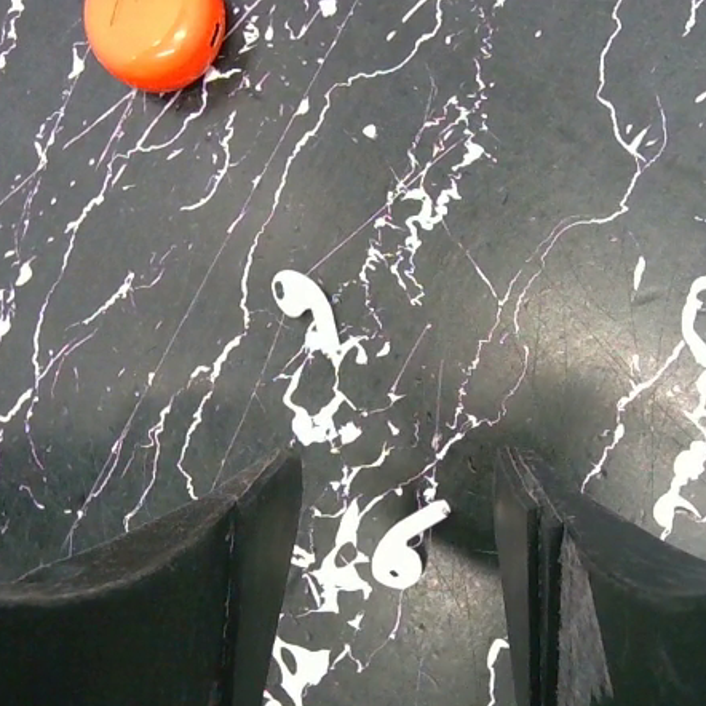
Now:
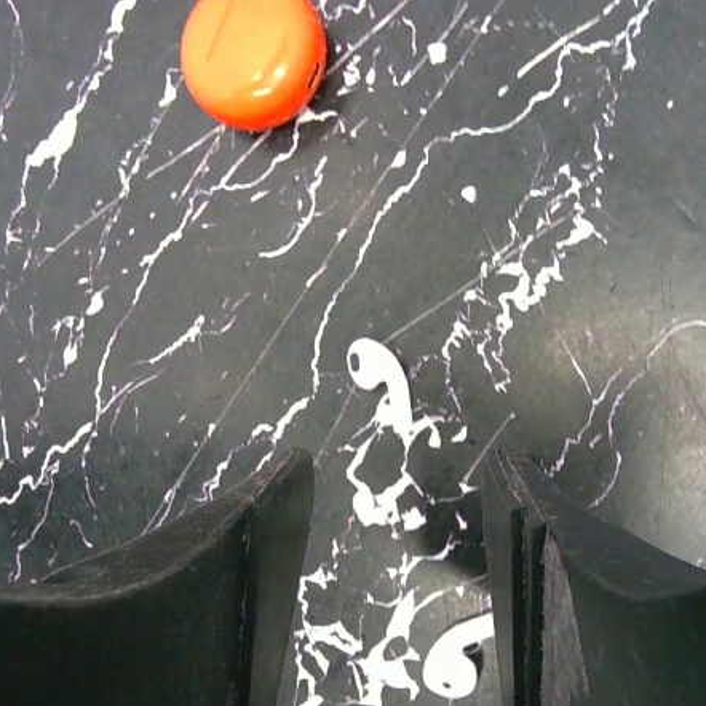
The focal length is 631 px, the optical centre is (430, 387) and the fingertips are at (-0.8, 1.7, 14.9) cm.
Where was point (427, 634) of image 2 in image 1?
[373, 536]
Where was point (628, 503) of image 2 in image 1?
[539, 390]
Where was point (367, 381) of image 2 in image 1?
[293, 308]
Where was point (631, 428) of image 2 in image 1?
[534, 323]
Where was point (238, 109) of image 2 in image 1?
[145, 70]
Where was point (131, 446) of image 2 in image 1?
[74, 405]
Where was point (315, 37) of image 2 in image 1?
[213, 0]
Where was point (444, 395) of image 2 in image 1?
[366, 315]
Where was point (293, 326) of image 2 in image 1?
[219, 271]
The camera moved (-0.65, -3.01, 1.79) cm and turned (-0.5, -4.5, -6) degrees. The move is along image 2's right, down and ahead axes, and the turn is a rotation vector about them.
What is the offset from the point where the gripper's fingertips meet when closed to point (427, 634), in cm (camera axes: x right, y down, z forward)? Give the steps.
In image 1: (373, 536)
Lens distortion: small
Without the rotation = (373, 536) rotated by (0.5, 4.5, 6) degrees = (408, 525)
Parallax in y = 525 - 634 = -109 px
Pixels from centre = 525 - 387 = 138 px
Depth = (focal length · move down - pixels from centre · move ahead) / parallax = (631 · (-3.01) - 138 · 1.79) / (-109) = (-1899.31 - 247.02) / (-109) = -2146.33 / (-109) = 19.7 cm
Right of the camera = (x - centre x) · depth / focal length = (427 - 430) · 19.7 / 631 = -0.1 cm
Down from the camera = (y - centre y) · depth / focal length = (634 - 387) · 19.7 / 631 = 7.7 cm
Offset = (right, down, depth) - fingertips = (-0.1, 7.7, 19.7) - (-0.8, 1.7, 14.9) = (0.7, 6.0, 4.8) cm
If I closed now, would that point be between the fingertips? no
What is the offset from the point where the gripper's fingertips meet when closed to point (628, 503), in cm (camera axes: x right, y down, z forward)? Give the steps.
In image 1: (539, 390)
Lens distortion: small
Without the rotation = (539, 390) rotated by (0.5, 4.5, 6) degrees = (590, 399)
Parallax in y = 399 - 503 = -104 px
Pixels from centre = 399 - 387 = 12 px
Depth = (focal length · move down - pixels from centre · move ahead) / parallax = (631 · (-3.01) - 12 · 1.79) / (-104) = (-1899.31 - 21.48) / (-104) = -1920.79 / (-104) = 18.5 cm
Right of the camera = (x - centre x) · depth / focal length = (628 - 430) · 18.5 / 631 = 5.8 cm
Down from the camera = (y - centre y) · depth / focal length = (503 - 387) · 18.5 / 631 = 3.4 cm
Offset = (right, down, depth) - fingertips = (5.8, 3.4, 18.5) - (-0.8, 1.7, 14.9) = (6.6, 1.7, 3.6) cm
If I closed now, would that point be between the fingertips? no
